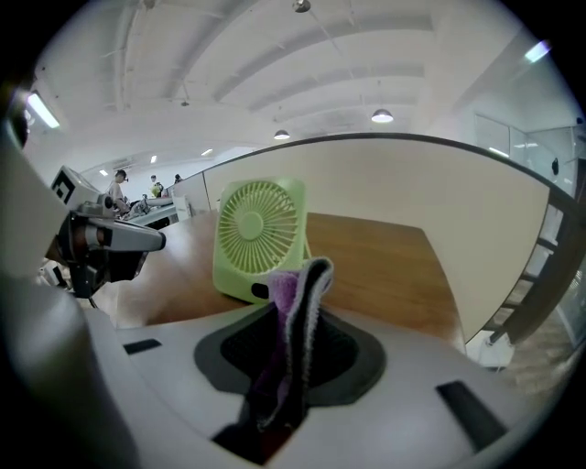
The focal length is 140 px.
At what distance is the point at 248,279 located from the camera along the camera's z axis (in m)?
0.16

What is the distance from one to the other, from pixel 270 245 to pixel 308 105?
573.7cm

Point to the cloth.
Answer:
(295, 312)

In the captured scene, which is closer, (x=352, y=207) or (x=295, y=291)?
(x=295, y=291)

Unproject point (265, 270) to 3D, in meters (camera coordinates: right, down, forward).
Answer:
(-0.034, 0.043, 0.154)

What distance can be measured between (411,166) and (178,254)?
2.257 feet

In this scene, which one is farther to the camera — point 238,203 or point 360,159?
point 360,159

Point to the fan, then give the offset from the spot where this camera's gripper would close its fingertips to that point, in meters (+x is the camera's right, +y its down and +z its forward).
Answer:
(258, 237), offset (-0.034, -0.049, 0.046)

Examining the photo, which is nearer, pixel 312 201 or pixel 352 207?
pixel 352 207

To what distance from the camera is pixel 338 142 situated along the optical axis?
1.271 feet

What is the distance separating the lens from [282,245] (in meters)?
0.15

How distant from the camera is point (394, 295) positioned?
0.16 m

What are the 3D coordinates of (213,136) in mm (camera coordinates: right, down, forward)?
(-2538, -3068, 3427)

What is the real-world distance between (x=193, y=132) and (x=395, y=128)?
678.8cm

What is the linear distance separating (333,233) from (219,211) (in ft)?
0.91

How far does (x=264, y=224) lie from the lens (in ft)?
0.49

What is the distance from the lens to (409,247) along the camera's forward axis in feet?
0.85

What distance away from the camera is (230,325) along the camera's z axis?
6.5 centimetres

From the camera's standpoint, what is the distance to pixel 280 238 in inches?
5.83
